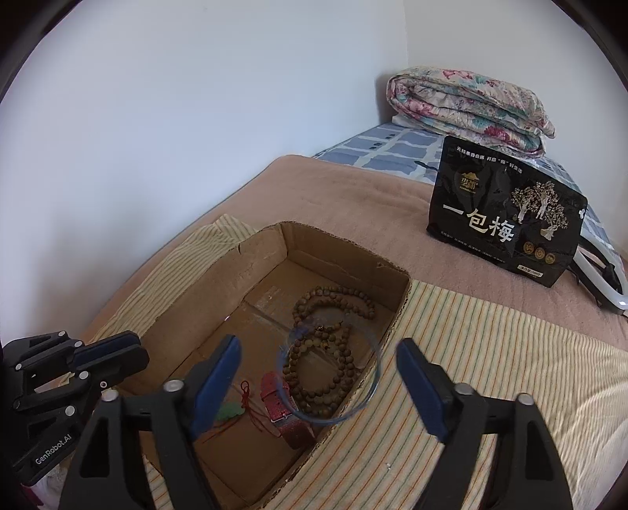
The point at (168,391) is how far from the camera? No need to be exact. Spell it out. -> Seven centimetres.
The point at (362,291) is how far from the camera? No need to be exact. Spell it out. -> Twenty-six centimetres.
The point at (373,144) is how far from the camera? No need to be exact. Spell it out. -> Seventy centimetres.
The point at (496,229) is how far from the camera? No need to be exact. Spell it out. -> Twenty-five centimetres.
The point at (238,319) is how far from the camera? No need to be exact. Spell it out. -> Twenty-five centimetres.
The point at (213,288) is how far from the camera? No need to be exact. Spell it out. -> Twenty-four centimetres.
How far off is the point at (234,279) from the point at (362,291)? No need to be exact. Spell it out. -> Fourteen centimetres.
